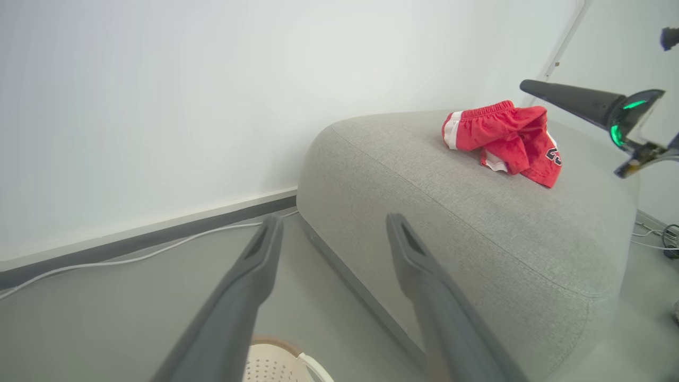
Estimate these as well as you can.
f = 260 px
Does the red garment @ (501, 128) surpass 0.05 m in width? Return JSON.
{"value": true}
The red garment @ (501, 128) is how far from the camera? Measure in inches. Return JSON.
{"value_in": 15.7}
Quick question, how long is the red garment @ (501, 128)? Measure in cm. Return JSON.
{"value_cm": 17.3}
